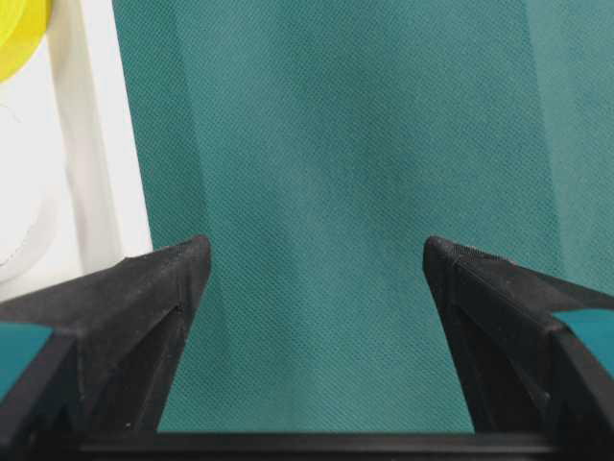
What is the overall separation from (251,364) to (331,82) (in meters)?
0.108

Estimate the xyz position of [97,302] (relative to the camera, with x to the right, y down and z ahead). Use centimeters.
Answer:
(-3.6, 1.4, 11.0)

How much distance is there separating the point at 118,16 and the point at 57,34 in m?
0.025

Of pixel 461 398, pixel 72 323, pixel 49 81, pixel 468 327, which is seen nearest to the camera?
pixel 72 323

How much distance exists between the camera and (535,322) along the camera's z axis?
0.097 meters

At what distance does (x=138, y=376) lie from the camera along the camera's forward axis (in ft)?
0.436

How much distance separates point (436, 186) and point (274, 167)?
5.9cm

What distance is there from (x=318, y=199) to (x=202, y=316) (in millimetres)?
61

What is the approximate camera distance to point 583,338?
9.0 cm

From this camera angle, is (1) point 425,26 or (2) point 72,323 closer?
(2) point 72,323

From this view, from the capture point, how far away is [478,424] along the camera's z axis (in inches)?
4.94

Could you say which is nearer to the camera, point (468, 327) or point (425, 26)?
point (468, 327)

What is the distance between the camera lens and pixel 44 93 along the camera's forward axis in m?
0.235

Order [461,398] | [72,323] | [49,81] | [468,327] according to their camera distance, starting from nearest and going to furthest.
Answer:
[72,323], [468,327], [461,398], [49,81]

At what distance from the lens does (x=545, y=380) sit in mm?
92

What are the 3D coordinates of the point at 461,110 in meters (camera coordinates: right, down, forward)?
(0.060, -0.042, 0.220)

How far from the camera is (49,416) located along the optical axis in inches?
3.53

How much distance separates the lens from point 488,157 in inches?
8.61

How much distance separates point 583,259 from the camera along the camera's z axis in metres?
0.213

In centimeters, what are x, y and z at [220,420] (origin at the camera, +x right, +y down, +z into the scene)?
(-2.8, 7.0, 22.2)

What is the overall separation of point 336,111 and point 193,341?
0.100 metres

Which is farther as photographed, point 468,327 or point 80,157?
point 80,157

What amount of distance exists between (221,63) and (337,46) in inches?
1.73
